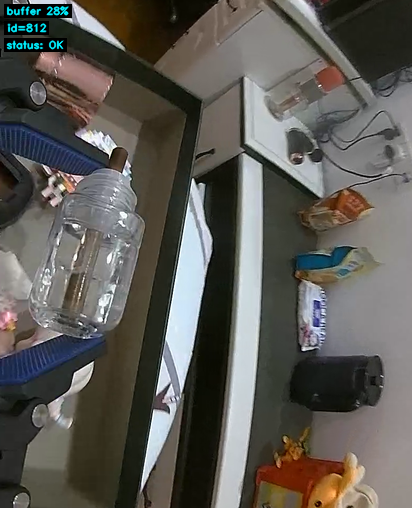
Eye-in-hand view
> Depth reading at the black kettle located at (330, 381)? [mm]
709 mm
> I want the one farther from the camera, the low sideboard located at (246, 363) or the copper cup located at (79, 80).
the low sideboard
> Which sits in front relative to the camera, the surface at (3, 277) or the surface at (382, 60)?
the surface at (3, 277)
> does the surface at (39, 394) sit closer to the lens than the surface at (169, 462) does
yes
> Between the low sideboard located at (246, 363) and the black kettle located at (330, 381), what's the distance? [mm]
223 mm
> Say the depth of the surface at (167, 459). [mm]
674 mm
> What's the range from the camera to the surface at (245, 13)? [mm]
728 mm
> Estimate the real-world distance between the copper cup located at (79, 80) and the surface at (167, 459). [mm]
798 mm
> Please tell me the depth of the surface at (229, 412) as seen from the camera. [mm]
645 mm
